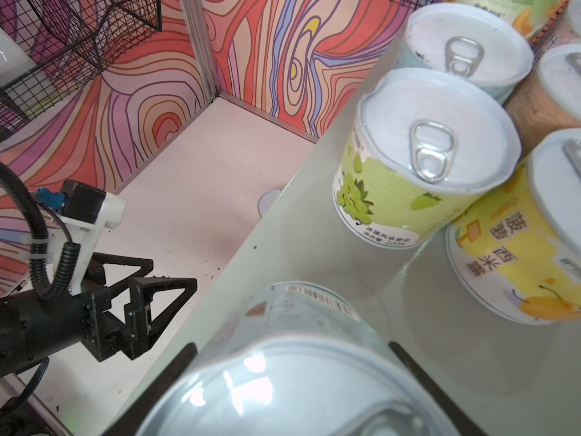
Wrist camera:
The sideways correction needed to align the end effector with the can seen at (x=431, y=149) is 0.07 metres to the right.
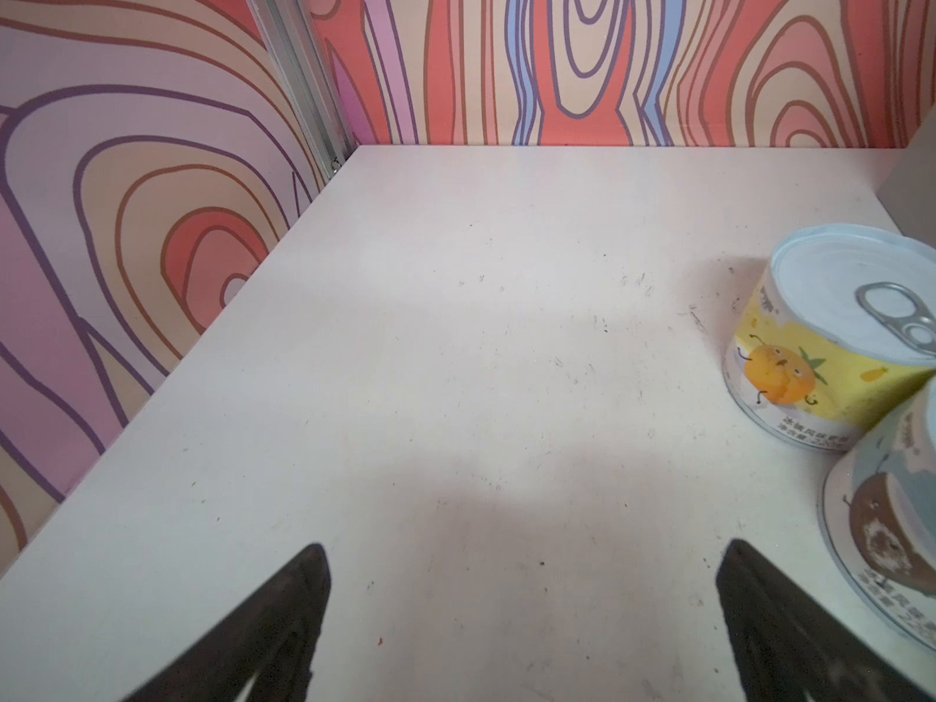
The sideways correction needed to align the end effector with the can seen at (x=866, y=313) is 0.13 metres to the right.
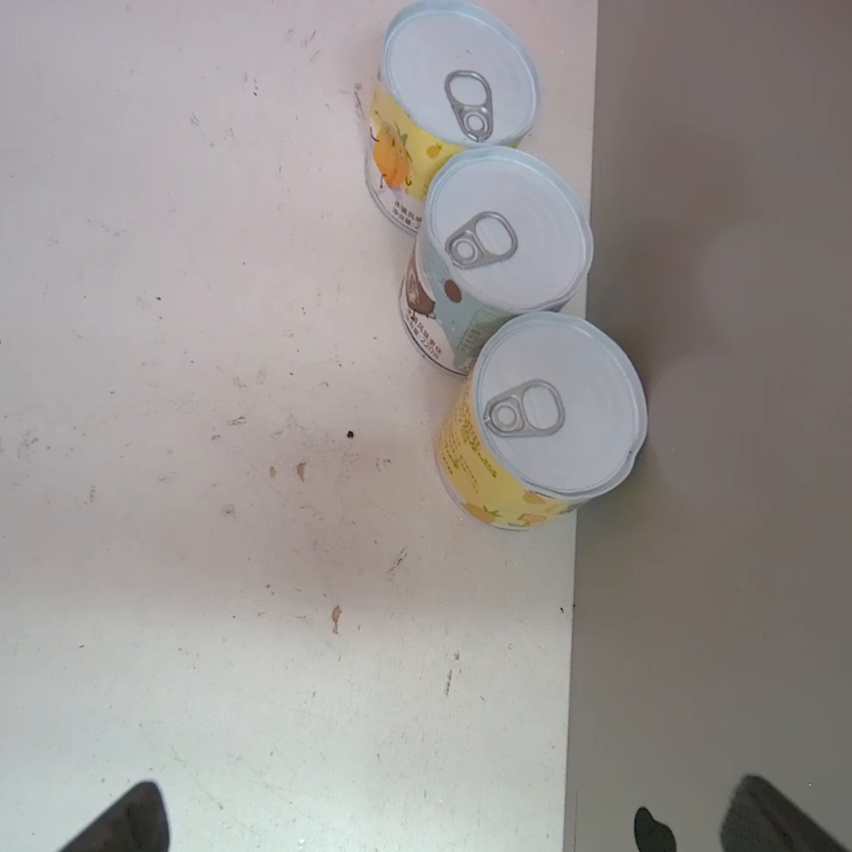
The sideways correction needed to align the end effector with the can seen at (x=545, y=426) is 0.04 metres to the right.
